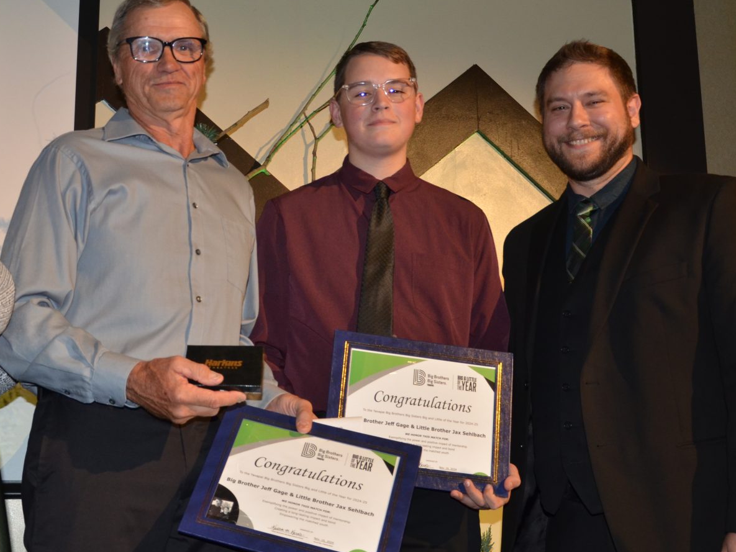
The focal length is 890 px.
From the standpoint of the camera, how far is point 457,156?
137 inches

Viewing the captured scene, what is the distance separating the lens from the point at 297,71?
10.9 ft

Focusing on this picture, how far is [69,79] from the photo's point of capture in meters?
3.07

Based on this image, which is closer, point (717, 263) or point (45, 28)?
point (717, 263)

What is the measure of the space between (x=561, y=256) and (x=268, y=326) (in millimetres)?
841

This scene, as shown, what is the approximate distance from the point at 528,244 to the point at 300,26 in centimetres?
132

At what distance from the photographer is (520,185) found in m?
3.56

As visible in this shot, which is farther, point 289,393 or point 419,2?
point 419,2

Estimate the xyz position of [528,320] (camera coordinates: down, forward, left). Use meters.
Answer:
(0.12, 2.49, -0.44)

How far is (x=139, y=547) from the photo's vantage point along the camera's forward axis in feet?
6.43

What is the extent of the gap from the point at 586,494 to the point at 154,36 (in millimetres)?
1601

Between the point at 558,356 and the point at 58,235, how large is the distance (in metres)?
1.30

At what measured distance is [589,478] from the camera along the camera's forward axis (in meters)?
2.25

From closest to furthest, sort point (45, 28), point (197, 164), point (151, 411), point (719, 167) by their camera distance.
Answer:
point (151, 411) < point (197, 164) < point (45, 28) < point (719, 167)

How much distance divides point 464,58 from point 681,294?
62.8 inches

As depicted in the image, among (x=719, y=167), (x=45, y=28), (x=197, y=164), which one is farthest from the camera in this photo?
(x=719, y=167)

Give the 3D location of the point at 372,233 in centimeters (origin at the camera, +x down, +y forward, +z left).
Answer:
(-12, 246, -1)

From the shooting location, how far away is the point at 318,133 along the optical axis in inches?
131

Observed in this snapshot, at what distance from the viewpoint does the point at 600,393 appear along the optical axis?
223cm

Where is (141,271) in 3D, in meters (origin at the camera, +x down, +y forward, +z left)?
(-0.01, 2.11, 0.54)

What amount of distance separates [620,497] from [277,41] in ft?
6.73

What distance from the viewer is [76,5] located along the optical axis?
310cm

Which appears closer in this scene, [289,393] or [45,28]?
[289,393]
